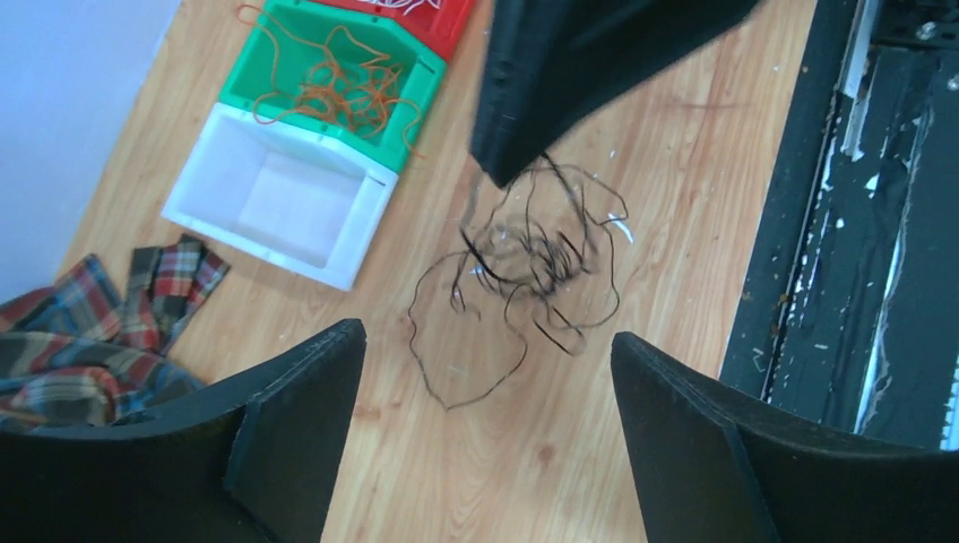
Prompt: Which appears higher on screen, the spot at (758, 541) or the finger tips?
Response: the finger tips

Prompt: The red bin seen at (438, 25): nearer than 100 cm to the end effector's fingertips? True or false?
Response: true

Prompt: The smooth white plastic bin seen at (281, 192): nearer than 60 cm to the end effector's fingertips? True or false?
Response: true

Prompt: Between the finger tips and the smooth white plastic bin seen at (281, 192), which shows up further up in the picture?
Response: the smooth white plastic bin seen at (281, 192)

